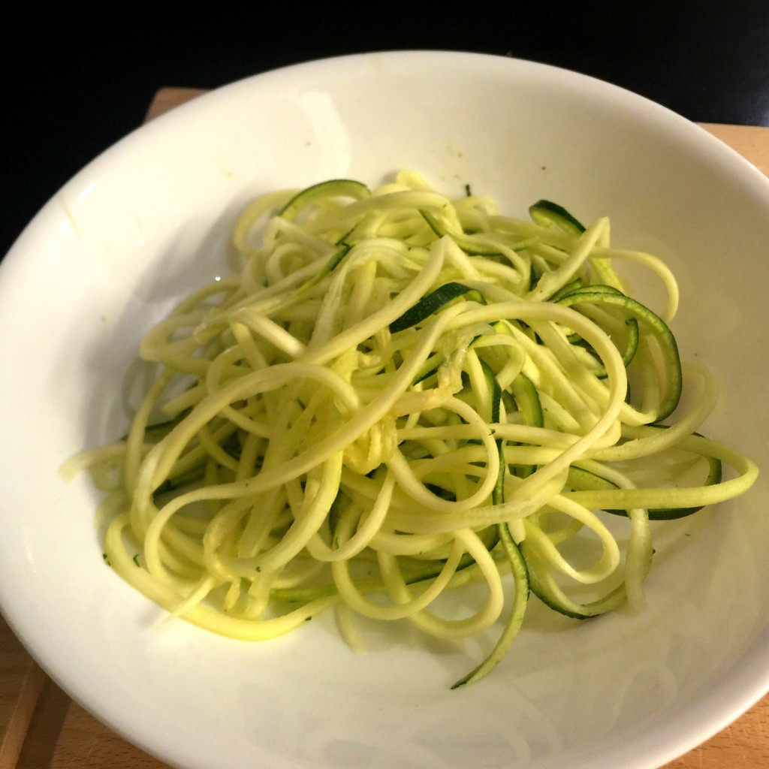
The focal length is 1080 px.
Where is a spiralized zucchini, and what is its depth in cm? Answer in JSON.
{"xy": [408, 423], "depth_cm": 24.8}
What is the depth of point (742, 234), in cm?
26.8
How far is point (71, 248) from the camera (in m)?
0.275
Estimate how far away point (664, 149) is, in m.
0.282
